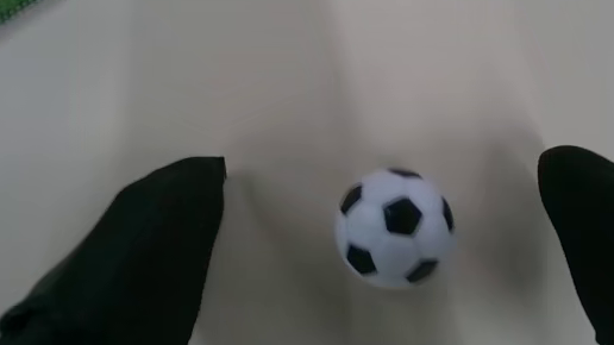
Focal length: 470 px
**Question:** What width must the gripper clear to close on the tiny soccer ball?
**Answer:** 0.023 m.

